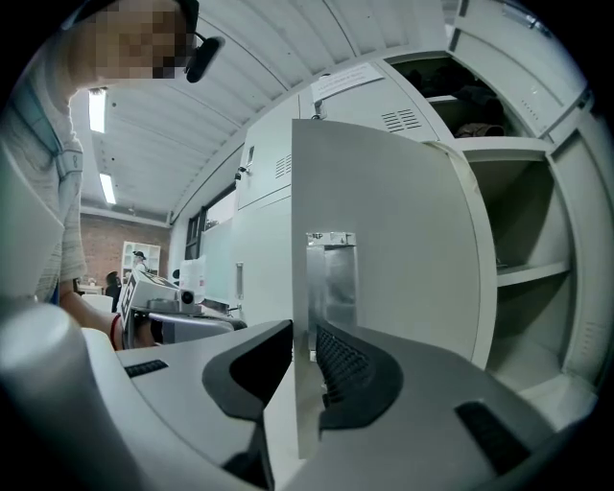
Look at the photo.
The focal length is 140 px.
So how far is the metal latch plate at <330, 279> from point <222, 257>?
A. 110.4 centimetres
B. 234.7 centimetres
B
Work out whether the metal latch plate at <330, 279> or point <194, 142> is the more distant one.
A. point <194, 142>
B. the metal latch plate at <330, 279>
A
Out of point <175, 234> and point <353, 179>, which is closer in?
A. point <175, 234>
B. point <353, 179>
B
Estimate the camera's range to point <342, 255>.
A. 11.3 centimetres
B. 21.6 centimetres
A
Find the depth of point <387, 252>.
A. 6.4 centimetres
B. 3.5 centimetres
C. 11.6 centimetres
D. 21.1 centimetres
C
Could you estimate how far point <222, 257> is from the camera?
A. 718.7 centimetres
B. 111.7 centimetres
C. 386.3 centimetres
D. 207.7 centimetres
D
